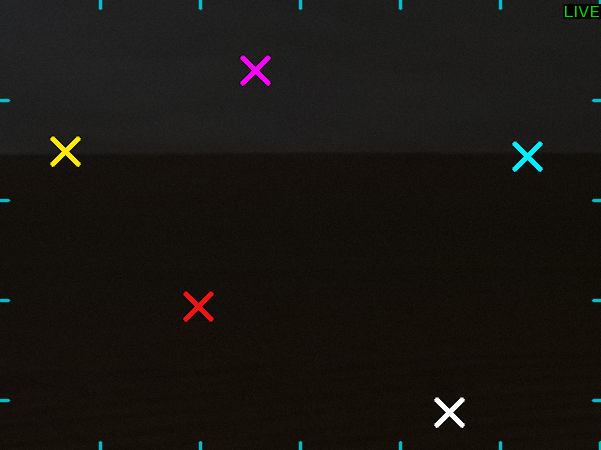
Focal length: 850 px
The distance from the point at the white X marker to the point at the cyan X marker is thirty-three centimetres.
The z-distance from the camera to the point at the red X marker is forty-five centimetres.
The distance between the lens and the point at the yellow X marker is sixty-two centimetres.
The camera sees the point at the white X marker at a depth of thirty-nine centimetres.
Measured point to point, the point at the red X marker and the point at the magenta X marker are twenty-two centimetres apart.
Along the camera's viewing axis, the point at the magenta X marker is sixty-two centimetres out.
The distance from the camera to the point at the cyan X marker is sixty-seven centimetres.
